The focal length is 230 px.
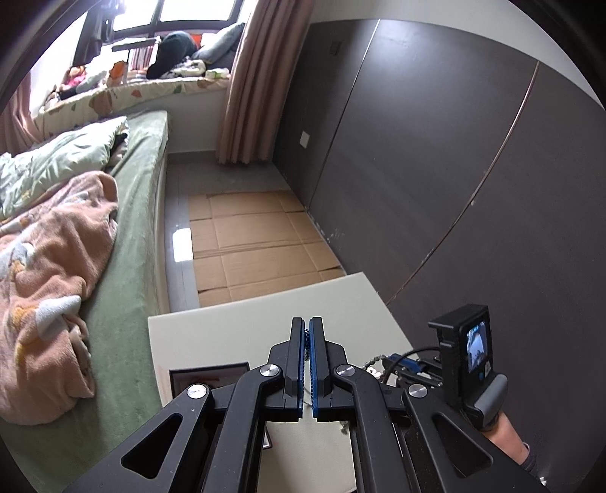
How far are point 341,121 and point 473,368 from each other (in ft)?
3.644

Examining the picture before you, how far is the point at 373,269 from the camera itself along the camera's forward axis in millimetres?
958

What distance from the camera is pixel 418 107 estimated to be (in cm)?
60.4

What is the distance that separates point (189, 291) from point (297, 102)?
1.299 meters

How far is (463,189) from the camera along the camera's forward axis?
0.551 metres

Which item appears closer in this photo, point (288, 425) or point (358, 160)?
point (288, 425)

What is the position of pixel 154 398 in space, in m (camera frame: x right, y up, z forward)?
(-0.210, -0.189, 0.236)

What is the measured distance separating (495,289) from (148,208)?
991mm

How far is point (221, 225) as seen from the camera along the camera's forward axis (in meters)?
1.127

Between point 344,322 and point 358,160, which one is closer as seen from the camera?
point 344,322

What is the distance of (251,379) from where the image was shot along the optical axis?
7.4 cm

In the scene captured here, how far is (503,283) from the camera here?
1.561 ft

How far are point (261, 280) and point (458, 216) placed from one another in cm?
78.1

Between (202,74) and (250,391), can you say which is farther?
(202,74)

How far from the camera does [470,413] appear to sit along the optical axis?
0.484 feet

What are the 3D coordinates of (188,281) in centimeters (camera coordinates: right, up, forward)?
(-47.2, -7.3, 86.7)

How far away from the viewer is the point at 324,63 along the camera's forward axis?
946mm
